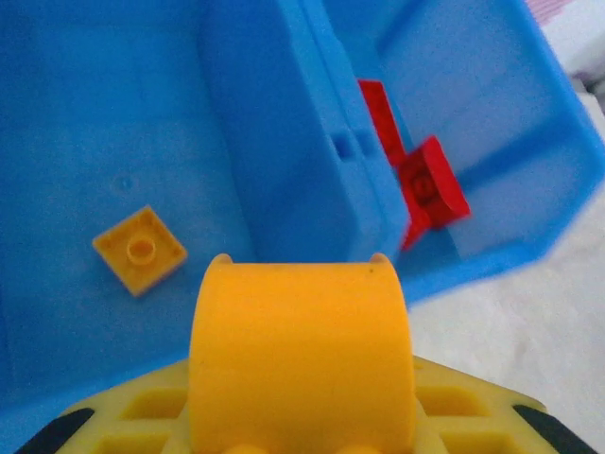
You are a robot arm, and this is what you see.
Question: The surface at column 243, row 383 is how far from the camera?
Answer: 0.050 m.

Question: If you measured straight from the surface at column 323, row 217 to the surface at column 389, row 115 with a ruler, what would you get?
Answer: Close to 0.152 m.

Question: What is the distance between the camera and the surface at column 241, row 183?
Answer: 0.217 m or so.

Question: Which is closest to the camera between the surface at column 575, row 417 and the surface at column 323, row 217?
Answer: The surface at column 323, row 217 is closer to the camera.

Question: Which is farther out, the surface at column 268, row 164 or the surface at column 495, row 170?
Answer: the surface at column 495, row 170

Question: How far does the camera sit from the surface at column 389, row 115?
Answer: The camera is 0.264 m from the surface at column 389, row 115.

Question: I want to know how far the surface at column 268, row 164 is from the surface at column 495, row 170.
Answer: About 0.144 m apart.

